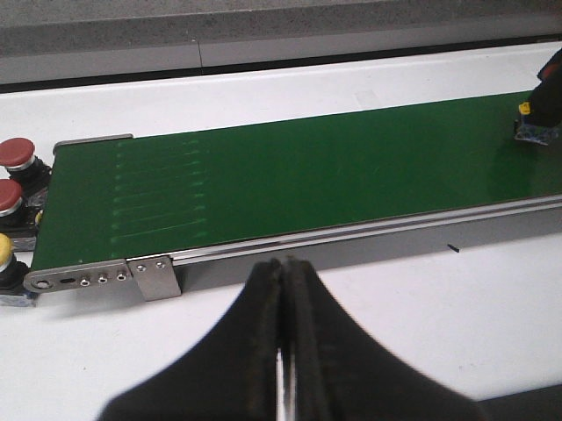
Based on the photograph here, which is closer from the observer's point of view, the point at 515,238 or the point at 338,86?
the point at 515,238

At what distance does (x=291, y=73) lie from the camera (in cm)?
64.6

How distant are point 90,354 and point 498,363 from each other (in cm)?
34.8

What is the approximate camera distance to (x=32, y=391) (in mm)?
353

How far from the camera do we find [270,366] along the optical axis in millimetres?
74

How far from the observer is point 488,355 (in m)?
0.37

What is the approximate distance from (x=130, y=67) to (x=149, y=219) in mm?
326

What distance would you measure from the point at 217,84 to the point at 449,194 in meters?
0.37

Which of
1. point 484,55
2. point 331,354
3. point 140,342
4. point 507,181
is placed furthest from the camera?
point 484,55

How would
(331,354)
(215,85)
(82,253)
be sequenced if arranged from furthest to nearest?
(215,85)
(82,253)
(331,354)

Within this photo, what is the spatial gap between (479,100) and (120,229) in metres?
0.40

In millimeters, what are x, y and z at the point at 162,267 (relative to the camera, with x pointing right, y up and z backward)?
(-101, -65, -366)

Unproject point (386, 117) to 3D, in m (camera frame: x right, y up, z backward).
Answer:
(0.115, 0.081, -0.472)

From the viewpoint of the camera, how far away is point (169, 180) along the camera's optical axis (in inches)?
16.19

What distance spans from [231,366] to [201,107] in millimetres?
550

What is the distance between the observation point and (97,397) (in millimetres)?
351

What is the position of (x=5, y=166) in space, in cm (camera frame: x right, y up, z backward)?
(-26.8, 2.4, -42.1)

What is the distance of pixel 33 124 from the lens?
1.847 ft

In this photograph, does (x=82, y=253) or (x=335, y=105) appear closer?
(x=82, y=253)

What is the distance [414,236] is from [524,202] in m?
0.11

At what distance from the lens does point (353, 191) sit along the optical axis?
0.40m

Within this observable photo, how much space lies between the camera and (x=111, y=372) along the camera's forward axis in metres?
0.36
